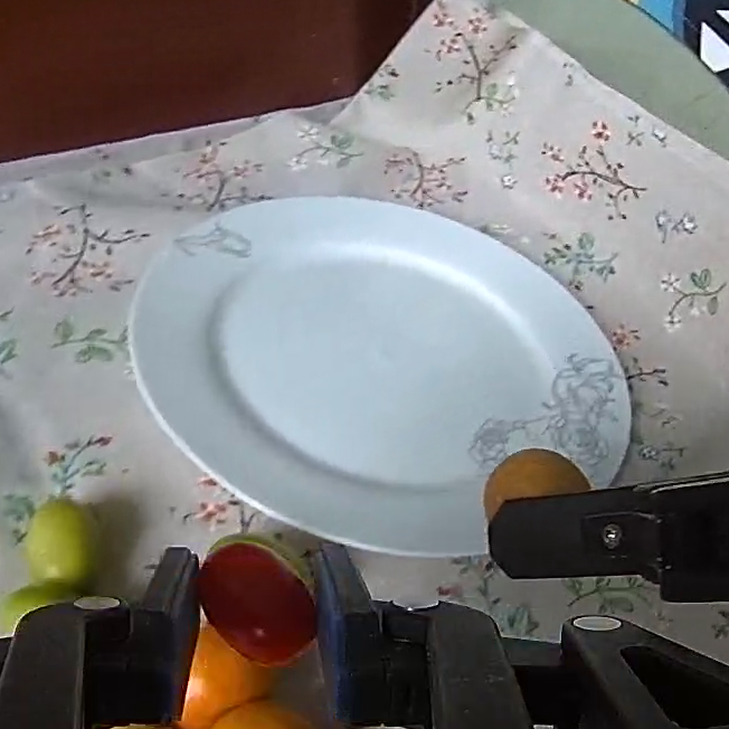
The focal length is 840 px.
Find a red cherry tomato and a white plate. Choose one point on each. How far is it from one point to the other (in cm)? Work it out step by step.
Red cherry tomato: at (252, 596), depth ~ 14.0 cm
White plate: at (346, 358), depth ~ 33.4 cm
Offset in the image plane ~ 5.5 cm
Depth offset = 33.4 - 14.0 = 19.4 cm
Total distance = sqrt(offset in the image plane**2 + depth offset**2) = sqrt(5.5**2 + 19.4**2) = 20.2 cm
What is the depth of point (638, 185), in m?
0.380
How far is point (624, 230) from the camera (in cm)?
39.8
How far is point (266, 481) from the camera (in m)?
0.274
